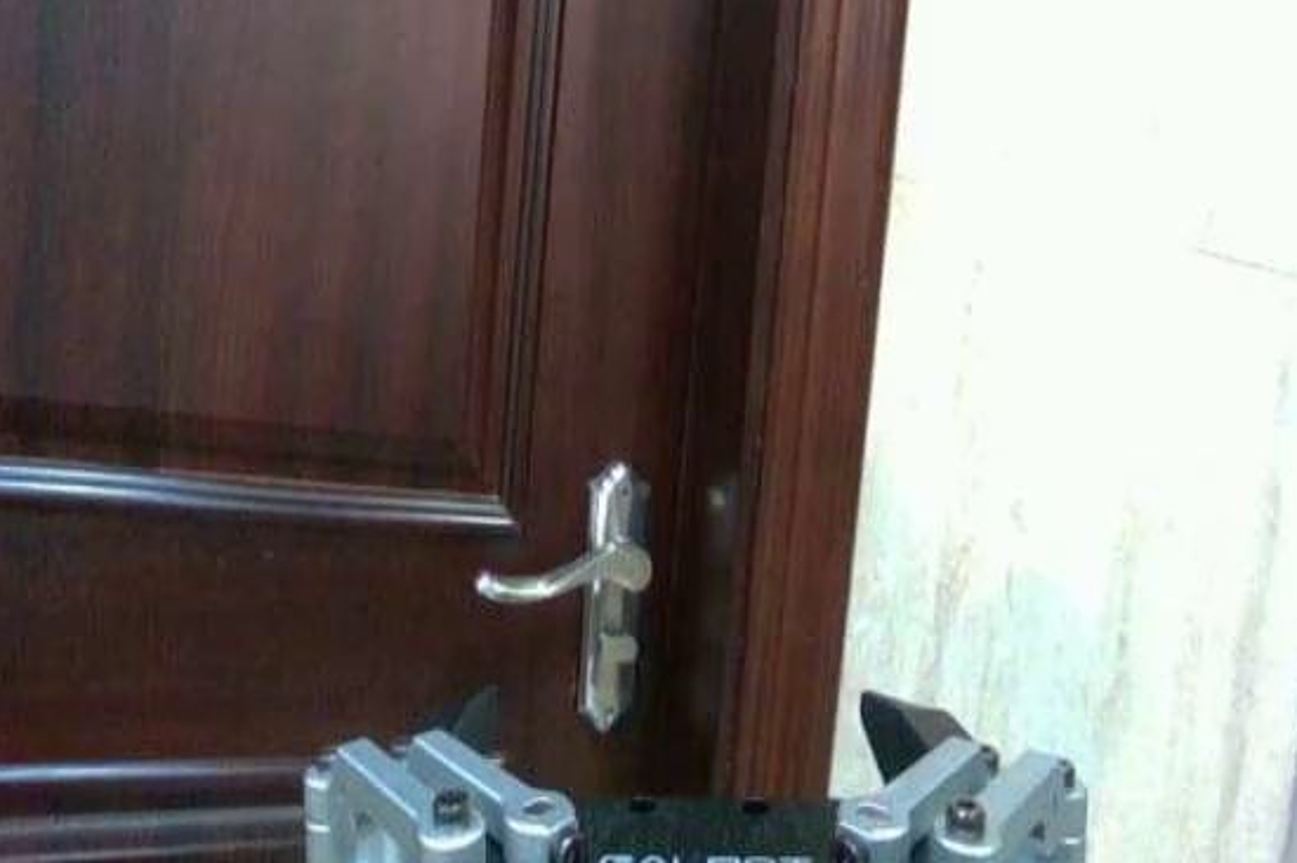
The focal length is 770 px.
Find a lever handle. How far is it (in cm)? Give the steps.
Location: (619, 564)
Opposite edges: (475, 582), (650, 561)
Apparent size = √((650 - 475)² + (582 - 561)²) = 176 px
Real size ≈ 11.8 cm
Depth = focal length · real size / apparent size = 770 · 11.8 / 176 = 51.6 cm
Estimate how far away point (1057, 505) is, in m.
0.557
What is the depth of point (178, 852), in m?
0.480
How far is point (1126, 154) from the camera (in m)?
0.555
